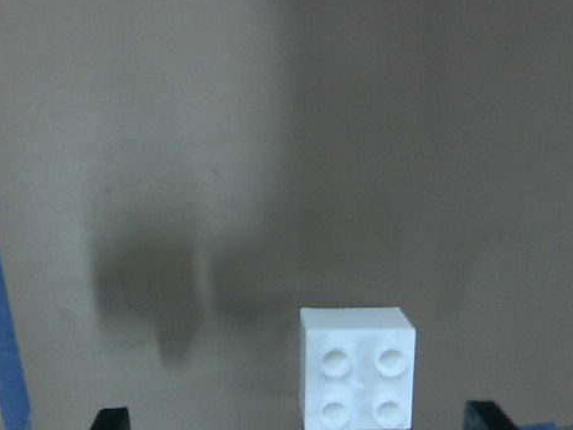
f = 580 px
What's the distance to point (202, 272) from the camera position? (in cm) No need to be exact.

18 cm from the camera.

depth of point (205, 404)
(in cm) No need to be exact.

The depth is 19 cm.

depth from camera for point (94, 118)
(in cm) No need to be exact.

Roughly 17 cm.

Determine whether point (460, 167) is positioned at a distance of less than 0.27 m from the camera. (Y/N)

Y

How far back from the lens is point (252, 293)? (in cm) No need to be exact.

About 18 cm.

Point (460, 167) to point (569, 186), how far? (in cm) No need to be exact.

About 4 cm apart.

